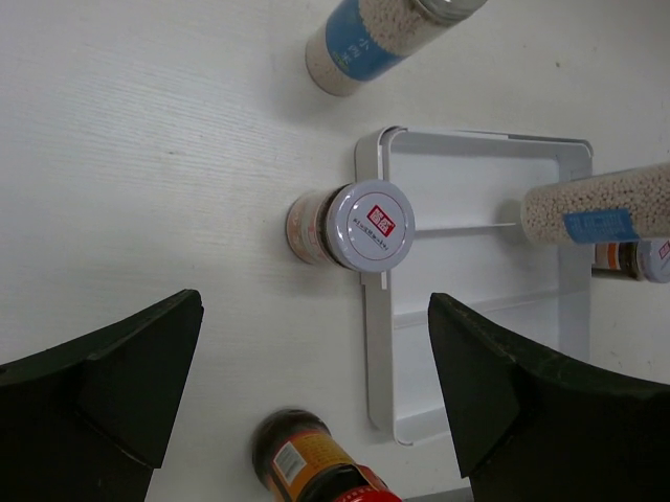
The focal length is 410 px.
[request] point <449, 108> or the silver-lidded jar located at <356, 225> nearer to camera
A) point <449, 108> B) the silver-lidded jar located at <356, 225>
[reply] B) the silver-lidded jar located at <356, 225>
[request] Find the depth of point <266, 361>.
A) 33.6 cm B) 15.0 cm C) 22.5 cm
[reply] A) 33.6 cm
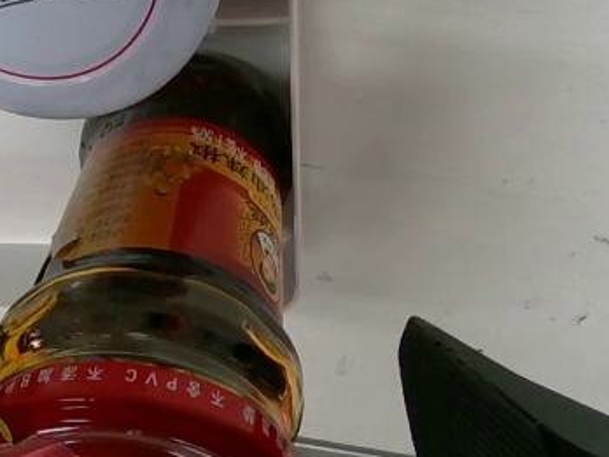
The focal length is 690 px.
[request] point <525, 212> or point <263, 445> nearer to camera
A) point <263, 445> B) point <525, 212>
[reply] A) point <263, 445>
[request] Find the depth of point <499, 419>.
A) 5.5 cm B) 9.7 cm
[reply] B) 9.7 cm
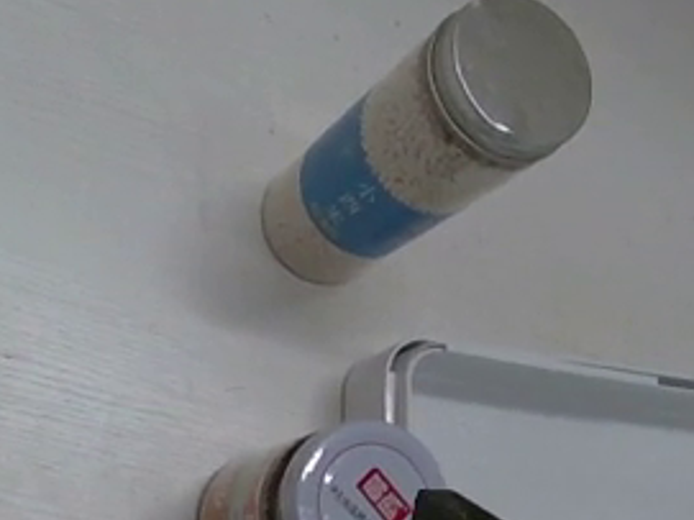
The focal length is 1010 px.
[request] Find the depth of point <275, 47>.
A) 32.0 cm B) 50.5 cm
[reply] B) 50.5 cm
